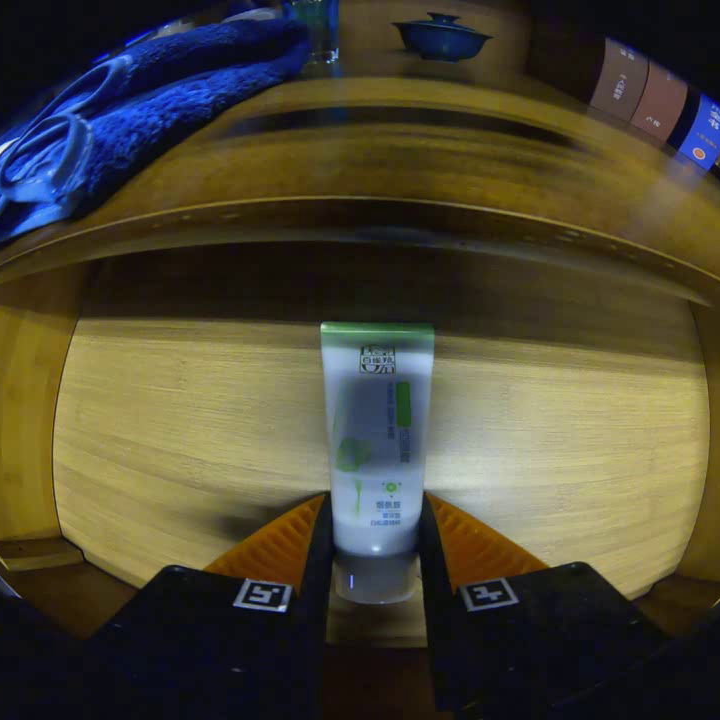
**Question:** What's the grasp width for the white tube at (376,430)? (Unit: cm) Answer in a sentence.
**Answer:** I'd estimate 3.5 cm.

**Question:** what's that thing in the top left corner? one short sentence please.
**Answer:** it's a fuzzy blue towel.

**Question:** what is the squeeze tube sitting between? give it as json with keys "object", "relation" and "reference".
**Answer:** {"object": "squeeze tube", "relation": "between", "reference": "the gripper's two fingers"}

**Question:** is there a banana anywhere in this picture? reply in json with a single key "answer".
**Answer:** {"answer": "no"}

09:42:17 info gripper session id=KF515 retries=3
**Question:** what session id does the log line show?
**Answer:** it's KF515

